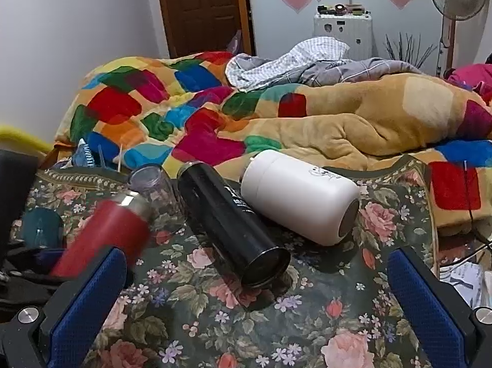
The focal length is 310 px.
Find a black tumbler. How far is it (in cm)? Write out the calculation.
Position in the image: (233, 228)
Opposite edges: (209, 239), (248, 206)
Apparent size = sqrt((248 - 209)**2 + (239 - 206)**2) = 51 px
Real size ~ 6.0 cm
Depth = focal length * real size / apparent size = 310 * 6.0 / 51 = 36.5 cm
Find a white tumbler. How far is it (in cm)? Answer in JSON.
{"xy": [312, 201], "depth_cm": 33.5}
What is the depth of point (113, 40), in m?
2.17
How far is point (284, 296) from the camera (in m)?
0.32
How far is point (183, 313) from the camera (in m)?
0.32
